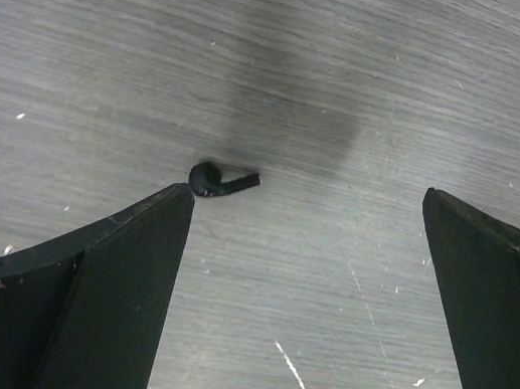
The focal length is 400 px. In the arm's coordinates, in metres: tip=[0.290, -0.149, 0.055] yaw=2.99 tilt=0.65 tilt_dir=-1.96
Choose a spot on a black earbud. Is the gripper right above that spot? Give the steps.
Black earbud: at (205, 177)
Going straight down, the gripper lands at: (291, 162)
Offset right in the picture ≈ -0.040 m
Offset up in the picture ≈ -0.004 m
Picture right, in the arm's axes = (cos(yaw), sin(yaw)) = (cos(2.99), sin(2.99)) = (-0.989, 0.151)
Picture up, in the arm's axes = (-sin(yaw), cos(yaw)) = (-0.151, -0.989)
Move = offset right * picture right + offset up * picture up = -0.040 * (-0.989, 0.151) + (-0.004) * (-0.151, -0.989) = (0.040, -0.002) m
Goal = tip + move = (0.290, -0.149) + (0.040, -0.002) = (0.330, -0.151) m
Length of the move = sqrt(0.040^2 + (-0.002)^2) = 0.040 m
Lined up (within 0.02 m)? 0.040 >= 0.02, so no
